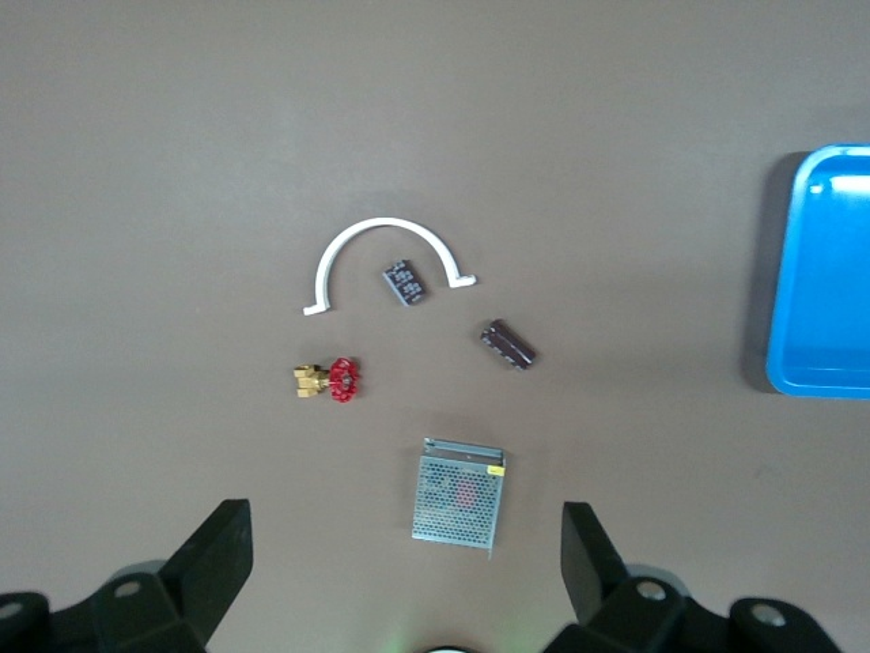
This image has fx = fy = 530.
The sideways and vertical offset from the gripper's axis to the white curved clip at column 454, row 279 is 3 cm right and 8 cm up.
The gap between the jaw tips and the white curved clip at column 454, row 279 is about 44 cm.
